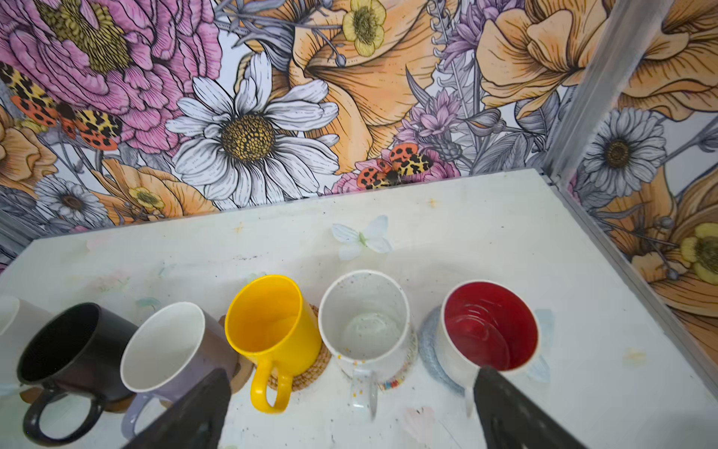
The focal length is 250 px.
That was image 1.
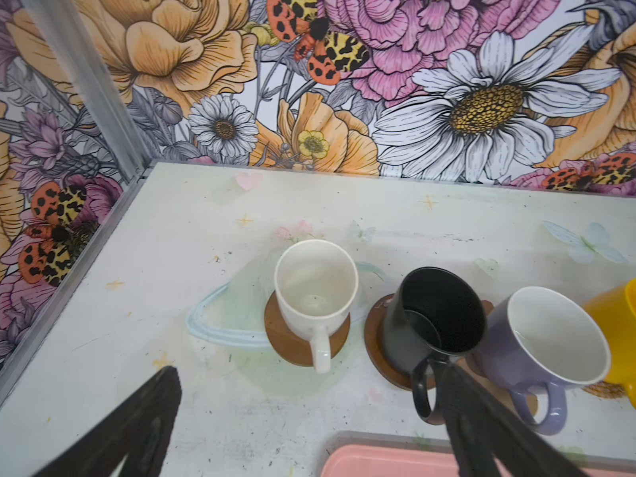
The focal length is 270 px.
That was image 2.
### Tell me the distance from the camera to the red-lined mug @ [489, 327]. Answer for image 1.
Around 11.7 inches.

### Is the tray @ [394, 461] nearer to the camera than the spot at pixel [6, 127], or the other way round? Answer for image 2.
The tray @ [394, 461].

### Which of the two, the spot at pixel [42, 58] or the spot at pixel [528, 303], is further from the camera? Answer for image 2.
The spot at pixel [42, 58].

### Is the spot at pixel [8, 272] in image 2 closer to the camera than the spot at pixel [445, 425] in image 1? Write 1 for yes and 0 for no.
0

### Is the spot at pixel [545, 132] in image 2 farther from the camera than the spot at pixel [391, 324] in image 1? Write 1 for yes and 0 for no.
1

